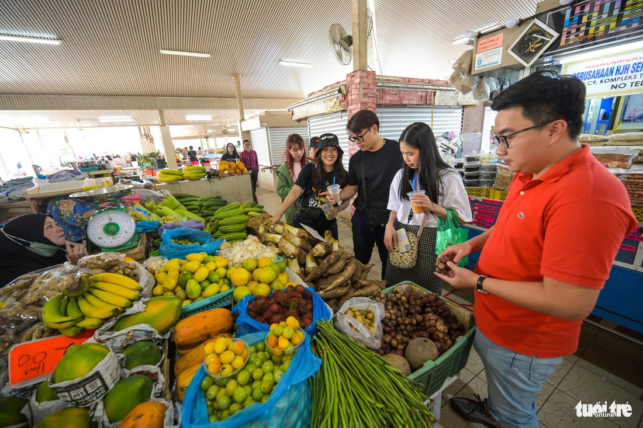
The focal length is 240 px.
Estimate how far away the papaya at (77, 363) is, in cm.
88.4
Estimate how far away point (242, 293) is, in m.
1.562
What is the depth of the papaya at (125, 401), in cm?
92.1
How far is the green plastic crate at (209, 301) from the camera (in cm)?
152.0
